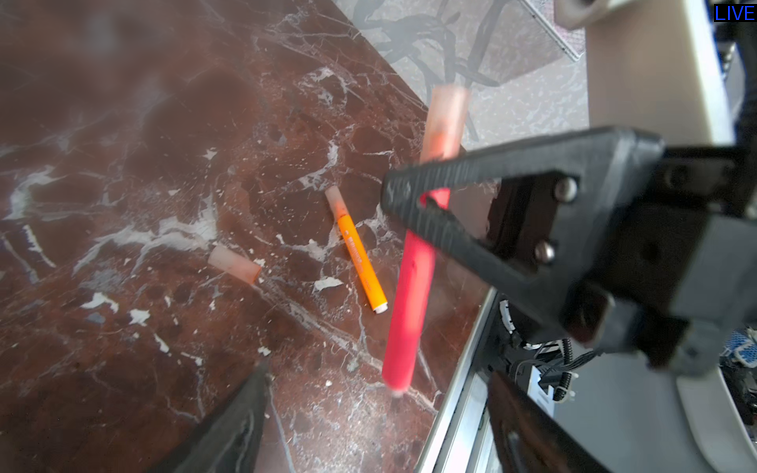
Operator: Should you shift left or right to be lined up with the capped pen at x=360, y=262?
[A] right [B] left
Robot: [B] left
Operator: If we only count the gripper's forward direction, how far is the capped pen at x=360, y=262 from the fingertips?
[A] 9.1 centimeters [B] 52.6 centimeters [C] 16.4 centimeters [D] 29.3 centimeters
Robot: [C] 16.4 centimeters
